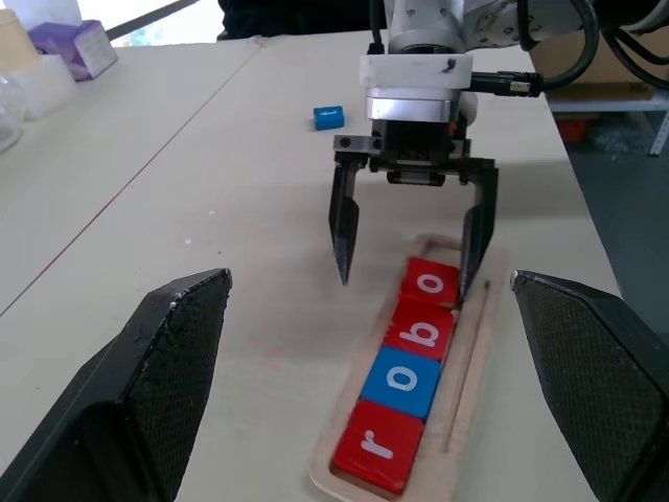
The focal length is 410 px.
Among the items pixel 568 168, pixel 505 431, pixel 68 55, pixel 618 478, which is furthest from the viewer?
pixel 68 55

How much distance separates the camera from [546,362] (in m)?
0.087

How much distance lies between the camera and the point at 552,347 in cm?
8.5

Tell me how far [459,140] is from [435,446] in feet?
0.507

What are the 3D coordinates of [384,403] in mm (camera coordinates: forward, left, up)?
(184, -24, -67)

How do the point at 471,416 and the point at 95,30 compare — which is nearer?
the point at 471,416

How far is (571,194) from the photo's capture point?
0.295 meters

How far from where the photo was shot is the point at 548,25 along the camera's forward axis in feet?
0.785

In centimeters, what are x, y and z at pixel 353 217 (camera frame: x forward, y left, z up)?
(24.2, -1.4, 2.2)

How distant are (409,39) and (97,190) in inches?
11.47

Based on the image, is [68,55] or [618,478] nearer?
[618,478]

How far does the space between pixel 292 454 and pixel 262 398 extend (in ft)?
0.103

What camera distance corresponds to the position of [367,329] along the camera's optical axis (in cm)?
22.1

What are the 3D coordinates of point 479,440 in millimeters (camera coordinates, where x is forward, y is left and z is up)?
(172, -63, -79)

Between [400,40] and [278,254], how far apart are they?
5.69 inches

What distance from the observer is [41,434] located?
0.054 m

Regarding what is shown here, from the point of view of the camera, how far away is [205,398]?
84 millimetres

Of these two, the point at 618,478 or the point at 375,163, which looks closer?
the point at 618,478

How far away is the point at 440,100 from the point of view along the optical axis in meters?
0.185

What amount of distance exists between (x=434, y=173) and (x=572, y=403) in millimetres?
168

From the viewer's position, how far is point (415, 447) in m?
0.170

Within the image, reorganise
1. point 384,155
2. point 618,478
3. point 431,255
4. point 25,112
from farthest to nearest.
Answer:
1. point 25,112
2. point 431,255
3. point 384,155
4. point 618,478

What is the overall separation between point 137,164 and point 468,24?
0.306m
